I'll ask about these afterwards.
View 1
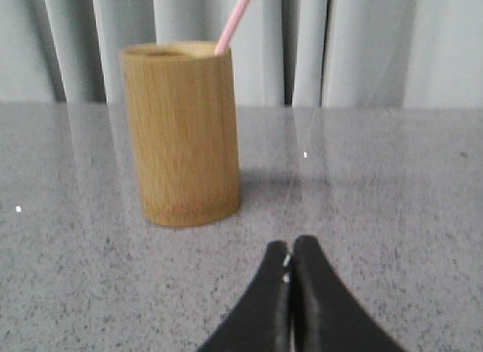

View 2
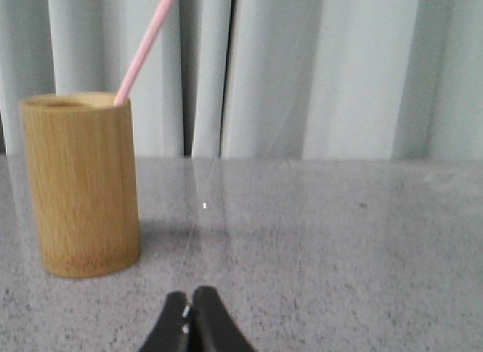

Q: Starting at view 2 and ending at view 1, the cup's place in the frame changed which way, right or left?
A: Right.
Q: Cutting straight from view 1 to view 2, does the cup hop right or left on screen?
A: Left.
